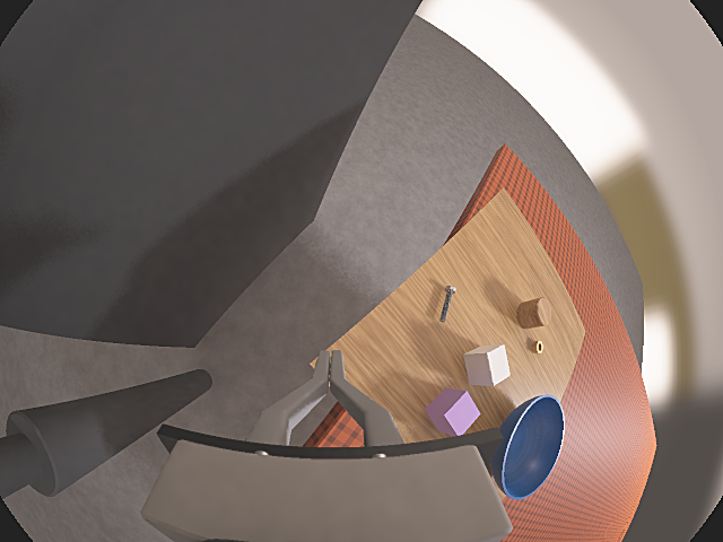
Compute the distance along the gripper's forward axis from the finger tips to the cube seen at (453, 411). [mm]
~38 mm
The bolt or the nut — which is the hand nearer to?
the bolt
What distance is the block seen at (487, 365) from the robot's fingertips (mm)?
~169 mm
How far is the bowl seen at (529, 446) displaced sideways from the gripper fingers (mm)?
right by 237 mm
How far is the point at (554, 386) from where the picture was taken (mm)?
~295 mm
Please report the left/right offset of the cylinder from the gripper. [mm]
right by 232 mm
